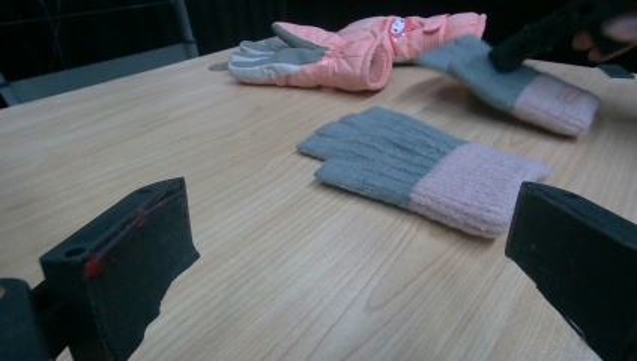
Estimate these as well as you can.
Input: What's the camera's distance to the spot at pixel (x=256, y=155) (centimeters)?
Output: About 25.7 cm from the camera.
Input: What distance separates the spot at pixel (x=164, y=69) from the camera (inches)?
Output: I'd say 18.6 in.
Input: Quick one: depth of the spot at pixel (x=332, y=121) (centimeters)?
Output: 30.0 cm from the camera.
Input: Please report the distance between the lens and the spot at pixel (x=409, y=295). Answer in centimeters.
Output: The depth is 14.8 cm.
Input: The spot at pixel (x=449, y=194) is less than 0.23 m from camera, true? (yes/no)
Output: Yes.
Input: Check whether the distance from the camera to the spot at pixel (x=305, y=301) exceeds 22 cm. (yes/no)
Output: No.
